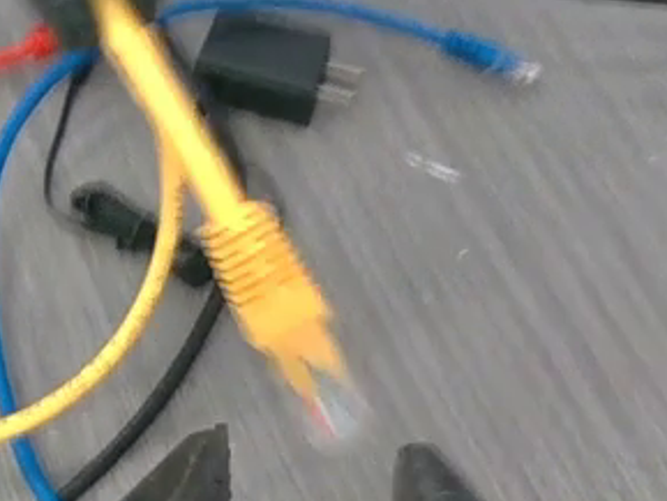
depth from camera for the point at (x=561, y=465)
Answer in a sentence.
The distance from the camera to the point at (x=561, y=465) is 35.7 cm.
depth from camera for the point at (x=63, y=227)
Answer in a sentence.
The distance from the camera to the point at (x=63, y=227) is 39.0 cm.
depth from camera for the point at (x=663, y=47)
Answer in a sentence.
The distance from the camera to the point at (x=663, y=47) is 46.6 cm.
depth from camera for the point at (x=529, y=72)
Answer in a sentence.
The distance from the camera to the point at (x=529, y=72) is 44.7 cm.
depth from camera for the point at (x=619, y=144)
Answer in a sentence.
The distance from the camera to the point at (x=619, y=144) is 43.5 cm.
depth from camera for the point at (x=492, y=356)
Answer in a sentence.
The distance from the camera to the point at (x=492, y=356) is 37.7 cm.
